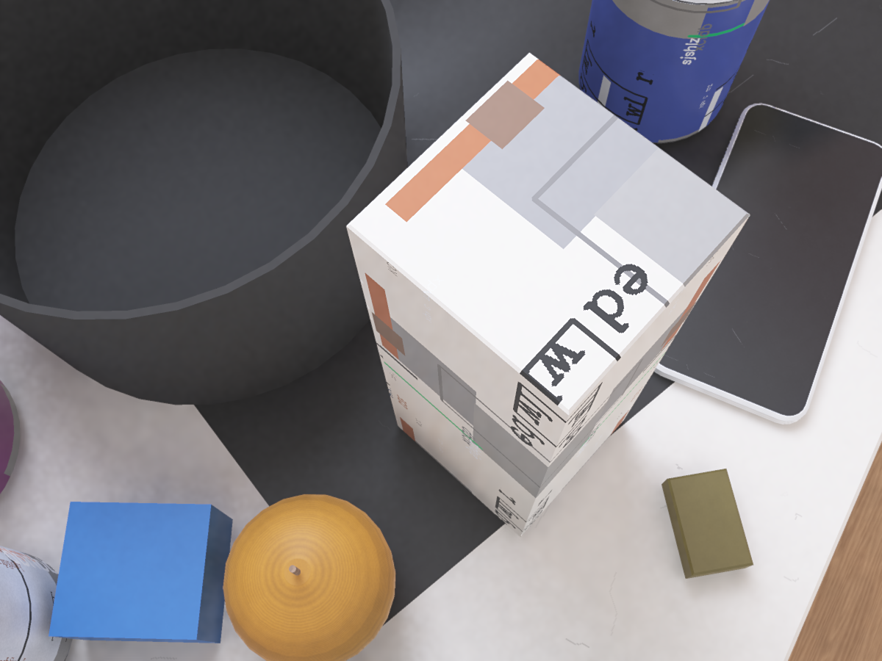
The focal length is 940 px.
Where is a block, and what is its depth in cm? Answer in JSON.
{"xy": [142, 573], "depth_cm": 36.2}
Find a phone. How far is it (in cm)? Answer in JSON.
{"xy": [779, 264], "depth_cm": 43.2}
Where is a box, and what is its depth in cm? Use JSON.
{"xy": [532, 283], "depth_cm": 22.6}
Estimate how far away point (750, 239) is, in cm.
43.7
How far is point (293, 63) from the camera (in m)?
0.482
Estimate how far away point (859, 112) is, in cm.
46.9
